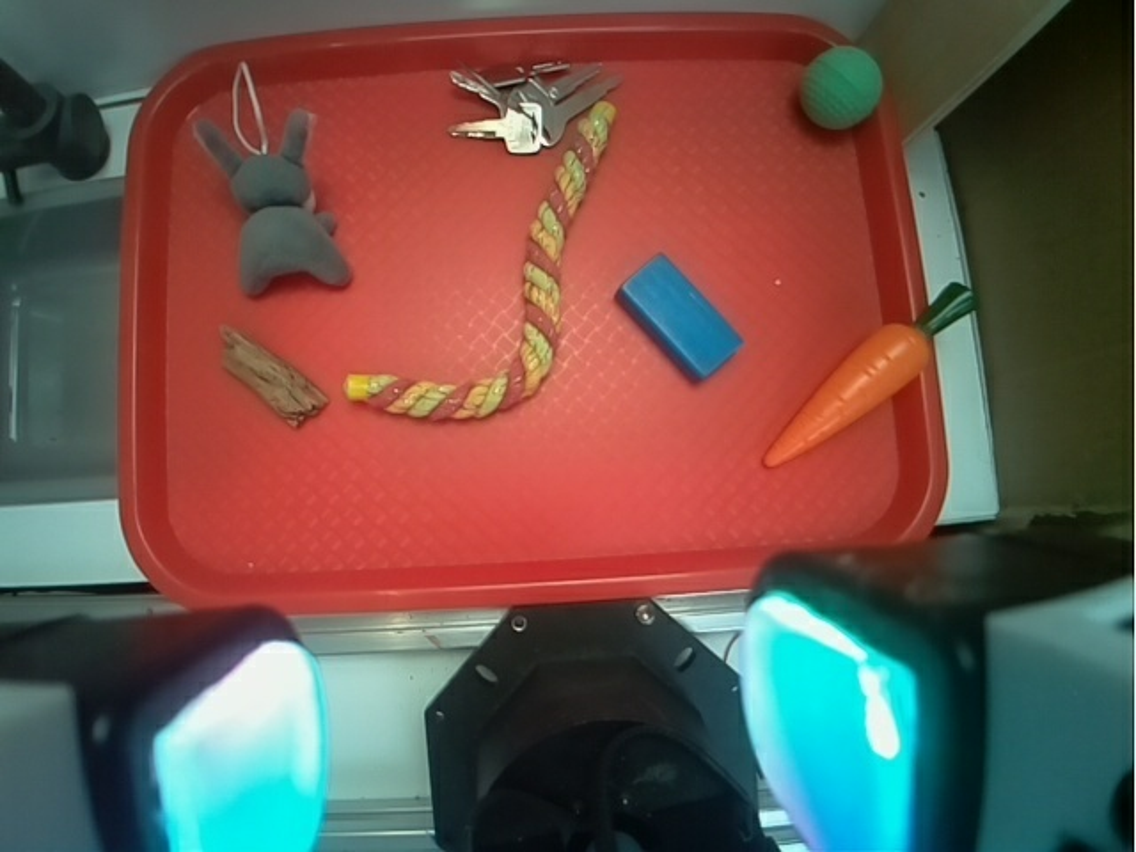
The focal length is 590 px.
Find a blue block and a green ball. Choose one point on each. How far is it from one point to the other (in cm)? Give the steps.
Blue block: pixel (678, 316), depth ≈ 31.1 cm
Green ball: pixel (840, 86), depth ≈ 30.6 cm
Difference in the image plane ≈ 15.8 cm
Depth difference = 31.1 - 30.6 = 0.5 cm
Total distance = √(difference in the image plane² + depth difference²) = √(15.8² + 0.5²) = 15.8 cm
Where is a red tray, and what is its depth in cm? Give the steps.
Location: (535, 535)
Edges: (121, 331), (922, 291)
Size in the image = √((922 - 121)² + (331 - 291)²) = 802 px
Real size ≈ 44.0 cm
Depth = focal length · real size / size in the image = 590 · 44.0 / 802 = 32.4 cm
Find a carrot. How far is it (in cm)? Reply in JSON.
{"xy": [854, 391], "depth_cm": 30.6}
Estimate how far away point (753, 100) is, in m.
0.336
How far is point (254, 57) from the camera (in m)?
0.321
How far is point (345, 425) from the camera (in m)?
0.320
